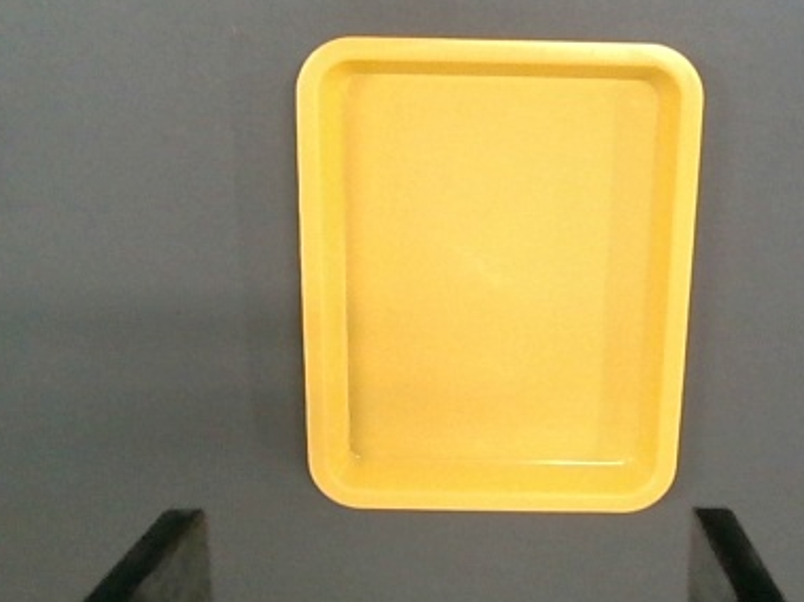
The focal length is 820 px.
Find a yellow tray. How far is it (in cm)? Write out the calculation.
Pixel: (497, 191)
Opposite edges: (492, 509), (500, 41)
Size in the image = √((500 − 492)² + (509 − 41)²) = 468 px
Actual size ≈ 33.2 cm
Distance from the camera = focal length × actual size / size in the image = 820 × 33.2 / 468 = 58.2 cm
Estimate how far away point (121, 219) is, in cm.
58.2
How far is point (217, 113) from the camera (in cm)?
56.5
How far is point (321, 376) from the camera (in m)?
0.58
